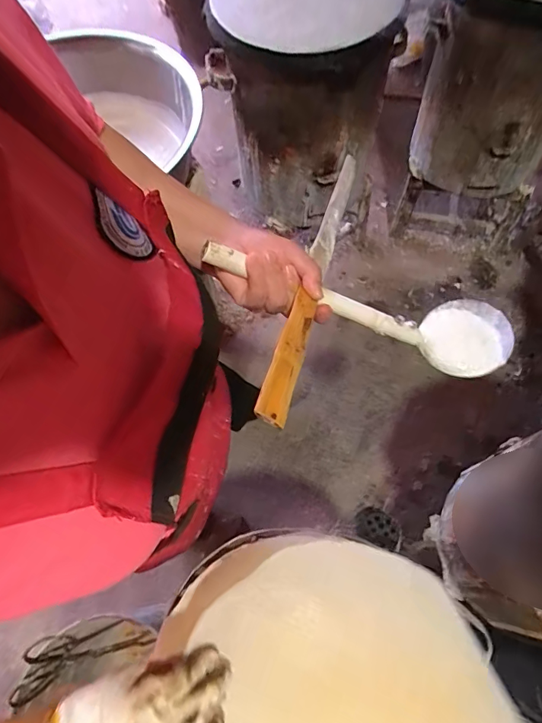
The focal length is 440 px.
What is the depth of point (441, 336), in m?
0.428
